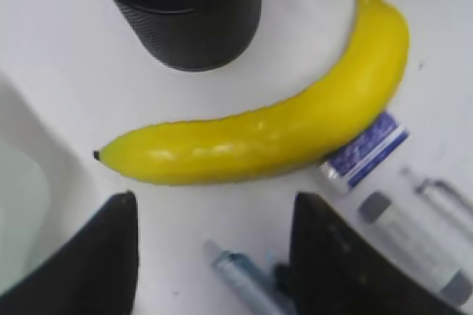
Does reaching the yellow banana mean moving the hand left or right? right
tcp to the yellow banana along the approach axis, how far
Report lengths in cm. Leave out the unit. 12.3
